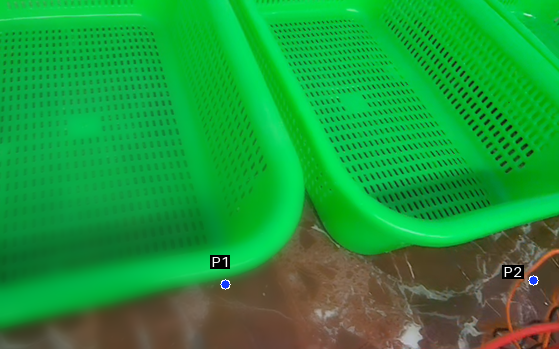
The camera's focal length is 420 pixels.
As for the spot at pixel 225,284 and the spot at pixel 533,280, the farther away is the spot at pixel 533,280.
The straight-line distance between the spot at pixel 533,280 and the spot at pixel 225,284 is 268 mm.
